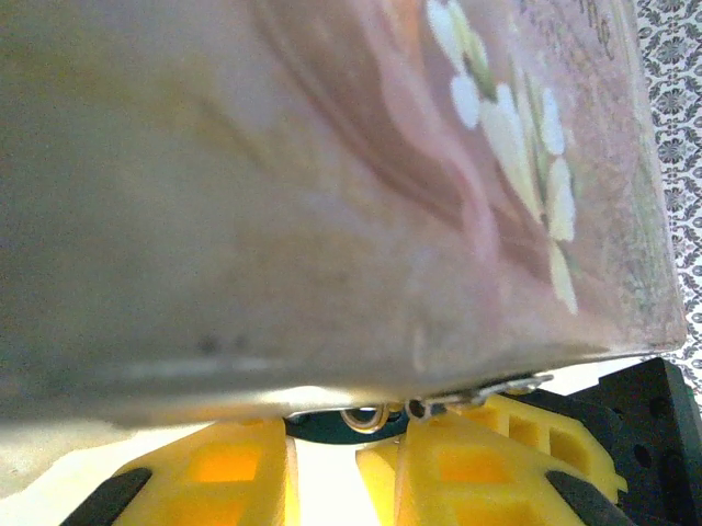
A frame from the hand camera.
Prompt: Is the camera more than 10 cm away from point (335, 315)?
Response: no

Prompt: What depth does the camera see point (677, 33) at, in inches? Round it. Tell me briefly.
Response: Along the camera's viewing axis, point (677, 33) is 20 in out.

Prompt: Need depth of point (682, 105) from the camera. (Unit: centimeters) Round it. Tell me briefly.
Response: Point (682, 105) appears at a camera distance of 51 cm.

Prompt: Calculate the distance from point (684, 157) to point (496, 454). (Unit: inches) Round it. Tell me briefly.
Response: The actual distance between point (684, 157) and point (496, 454) is close to 24 in.

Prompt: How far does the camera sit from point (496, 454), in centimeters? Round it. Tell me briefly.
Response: Point (496, 454) appears at a camera distance of 7 cm.

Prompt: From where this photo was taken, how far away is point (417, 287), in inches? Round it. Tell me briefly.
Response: Measured from the camera, point (417, 287) is 3 in away.

